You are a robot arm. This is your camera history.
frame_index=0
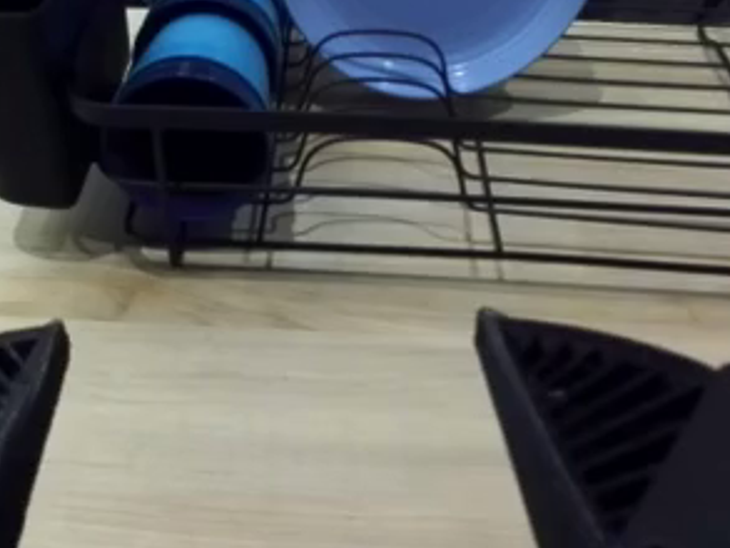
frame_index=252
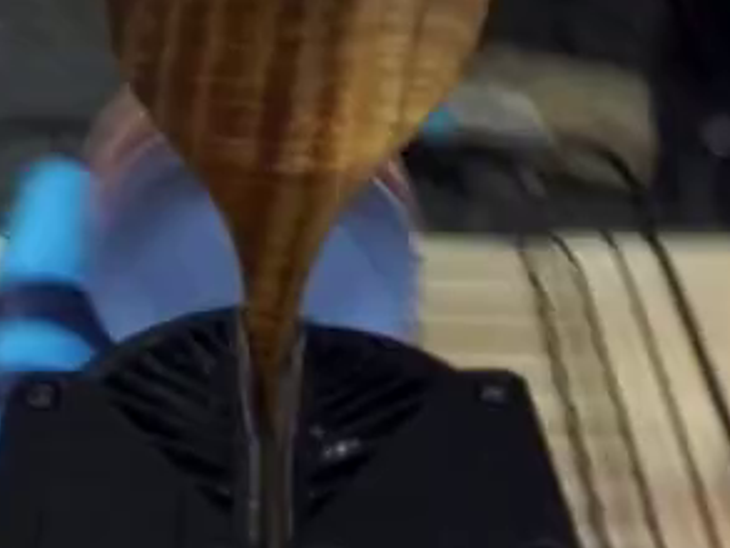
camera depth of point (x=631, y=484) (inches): 21.9
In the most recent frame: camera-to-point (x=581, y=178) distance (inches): 77.8
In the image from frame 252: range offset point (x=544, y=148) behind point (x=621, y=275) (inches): 49.5
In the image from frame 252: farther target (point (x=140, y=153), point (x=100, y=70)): point (x=100, y=70)
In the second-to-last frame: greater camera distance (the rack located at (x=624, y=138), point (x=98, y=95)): point (x=98, y=95)
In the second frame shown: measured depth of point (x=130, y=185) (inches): 17.5
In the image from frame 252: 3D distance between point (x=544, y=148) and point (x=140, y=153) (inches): 61.1
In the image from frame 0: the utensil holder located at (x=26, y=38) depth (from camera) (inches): 13.9
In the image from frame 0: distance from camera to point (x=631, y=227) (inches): 18.6
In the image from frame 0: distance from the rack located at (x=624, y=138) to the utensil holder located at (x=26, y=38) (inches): 9.4
